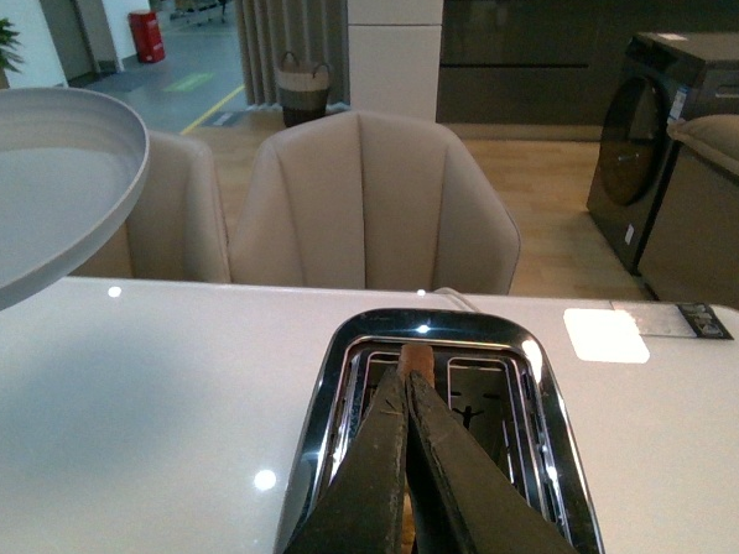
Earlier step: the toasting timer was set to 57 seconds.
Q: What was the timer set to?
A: 57 seconds
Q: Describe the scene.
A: A dark gripper reaches over a shiny chrome appliance with slots on a glossy white table. Beige padded chairs stand behind the table, and a round pale dish-like object is at the left. The background has a wooden floor, a curtain and a woven basket.
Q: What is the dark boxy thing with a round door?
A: It looks like a front-loading washing machine.
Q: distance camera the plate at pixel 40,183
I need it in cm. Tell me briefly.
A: Close to 30.3 centimetres.
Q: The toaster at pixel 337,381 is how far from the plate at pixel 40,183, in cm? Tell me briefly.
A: Straight line: 22.5 centimetres.
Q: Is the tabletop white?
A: Yes, it's white.
